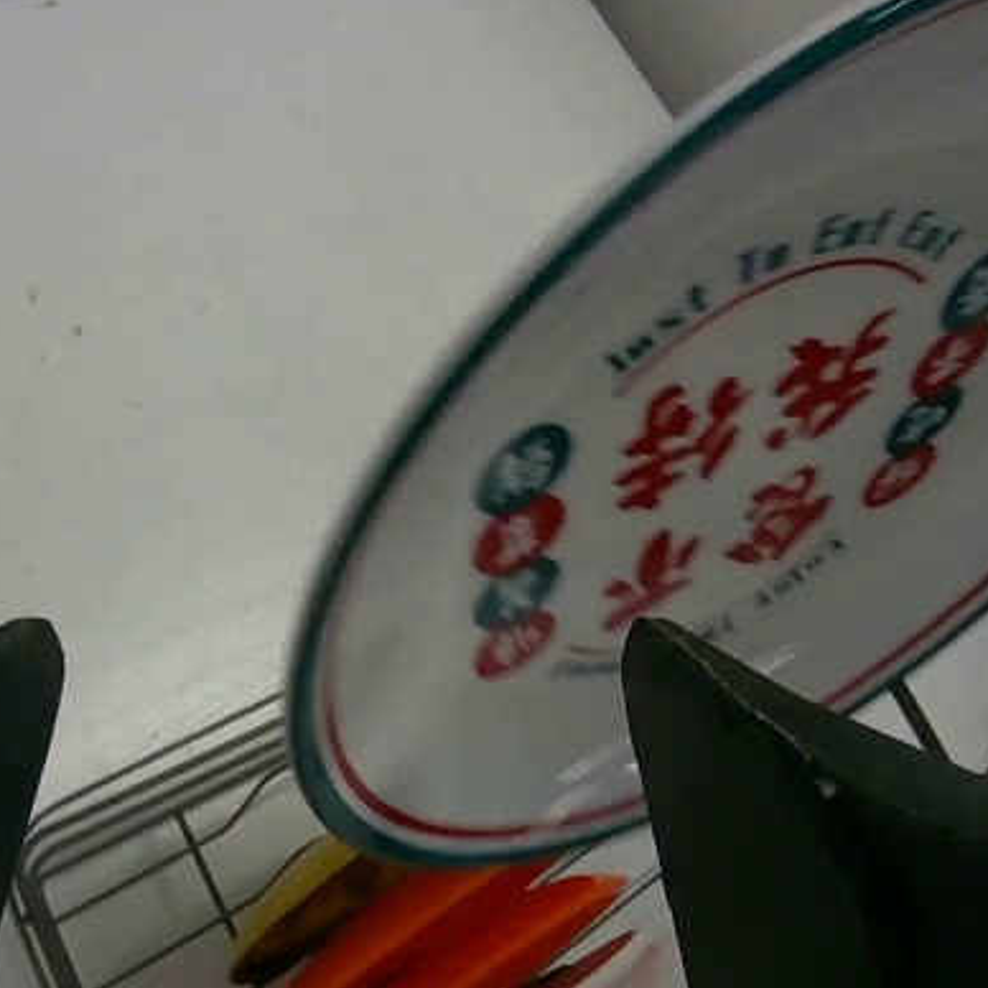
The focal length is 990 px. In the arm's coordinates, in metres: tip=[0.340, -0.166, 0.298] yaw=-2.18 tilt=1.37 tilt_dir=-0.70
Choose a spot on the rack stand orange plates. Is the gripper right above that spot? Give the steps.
Rack stand orange plates: pixel (444, 966)
Spot straight below the gripper: (330, 631)
Offset right in the image ≈ 0.108 m
Offset up in the image ≈ -0.040 m
Image right, in the arm's axes = (cos(yaw), sin(yaw)) = (cos(-2.18), sin(-2.18)) = (-0.572, -0.820)
Image up, in the arm's axes = (-sin(yaw), cos(yaw)) = (0.820, -0.572)
Move = offset right · image right + offset up · image up = 0.108 · (-0.572, -0.820) + (-0.040) · (0.820, -0.572) = (-0.095, -0.066) m
New position = tip + move = (0.340, -0.166) + (-0.095, -0.066) = (0.245, -0.232) m
Length of the move = √((-0.095)² + (-0.066)²) = 0.116 m
Lined up (within 0.02 m)? 0.116 ≥ 0.02, so no
